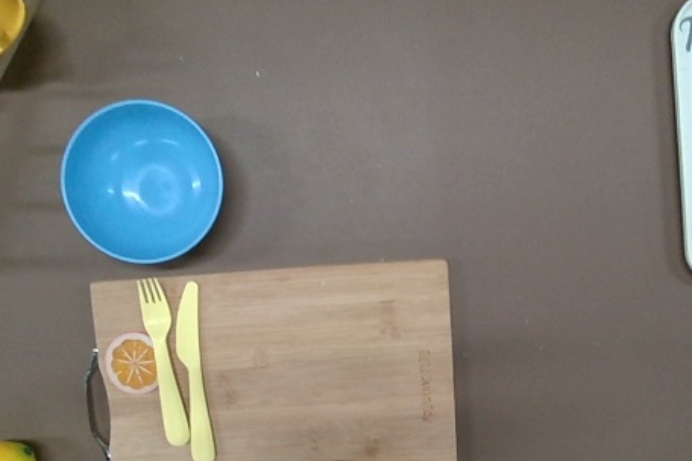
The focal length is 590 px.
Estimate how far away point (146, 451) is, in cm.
55.3
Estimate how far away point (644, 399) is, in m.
0.573
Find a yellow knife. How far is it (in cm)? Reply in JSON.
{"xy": [187, 317], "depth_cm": 53.9}
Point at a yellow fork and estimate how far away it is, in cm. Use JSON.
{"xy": [157, 317], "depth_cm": 53.7}
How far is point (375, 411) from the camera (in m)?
0.553
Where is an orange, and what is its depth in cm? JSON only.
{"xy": [131, 358], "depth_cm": 54.1}
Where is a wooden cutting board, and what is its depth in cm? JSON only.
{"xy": [330, 358], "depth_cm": 54.7}
